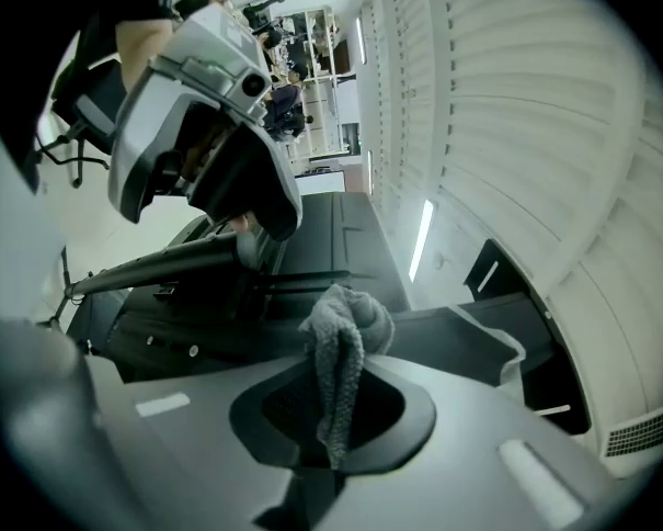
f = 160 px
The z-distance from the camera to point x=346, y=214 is 0.46 metres.
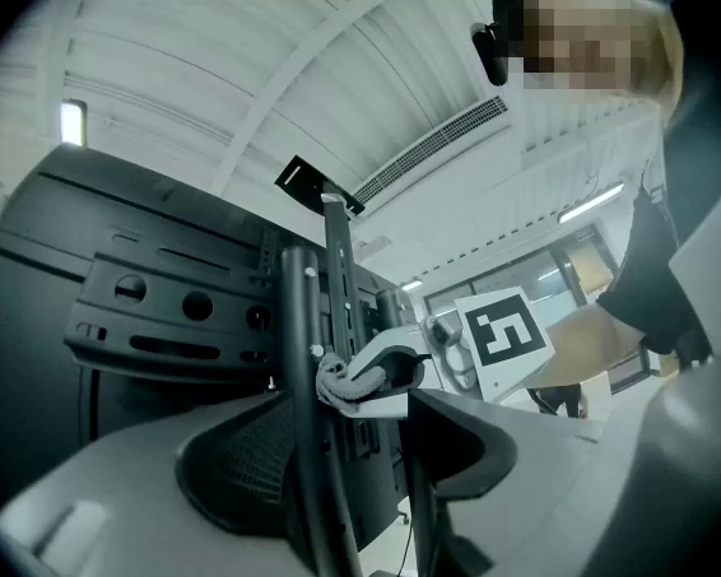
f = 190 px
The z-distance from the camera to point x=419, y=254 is 3.01 metres.
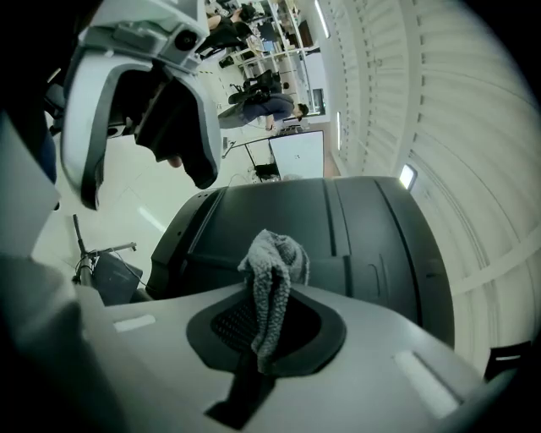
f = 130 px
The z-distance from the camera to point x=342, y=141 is 3.40 metres.
